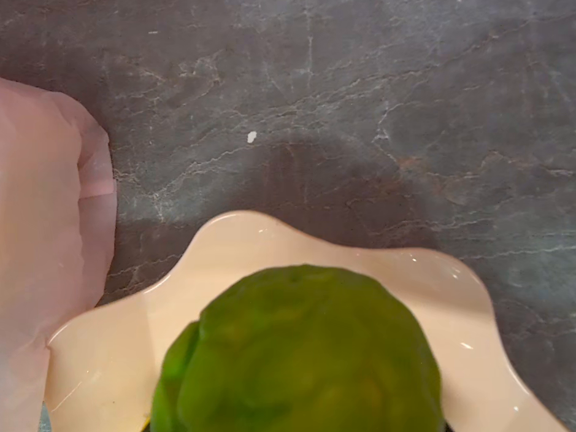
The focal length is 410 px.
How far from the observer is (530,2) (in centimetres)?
24.7

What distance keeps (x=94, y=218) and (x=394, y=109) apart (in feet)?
0.648

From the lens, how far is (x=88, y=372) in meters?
0.195

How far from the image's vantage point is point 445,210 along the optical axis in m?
0.238

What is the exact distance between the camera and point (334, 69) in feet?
0.841

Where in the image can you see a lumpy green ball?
(297, 358)

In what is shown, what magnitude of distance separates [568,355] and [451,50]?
172mm

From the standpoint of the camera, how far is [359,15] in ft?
0.849

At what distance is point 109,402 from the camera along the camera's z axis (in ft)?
0.669

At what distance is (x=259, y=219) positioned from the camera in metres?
0.181

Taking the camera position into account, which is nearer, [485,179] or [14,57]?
[485,179]

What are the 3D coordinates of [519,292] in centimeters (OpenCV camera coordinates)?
(12.6, 3.9, 22.8)

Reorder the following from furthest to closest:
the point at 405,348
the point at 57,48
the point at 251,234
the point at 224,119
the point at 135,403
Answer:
the point at 57,48 → the point at 224,119 → the point at 135,403 → the point at 251,234 → the point at 405,348

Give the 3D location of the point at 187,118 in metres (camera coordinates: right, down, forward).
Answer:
(-0.065, -0.059, 0.264)

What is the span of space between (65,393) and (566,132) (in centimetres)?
28.9

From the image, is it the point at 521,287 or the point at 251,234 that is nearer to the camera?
the point at 251,234

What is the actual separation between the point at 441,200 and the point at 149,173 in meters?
0.178

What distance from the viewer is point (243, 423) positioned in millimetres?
73
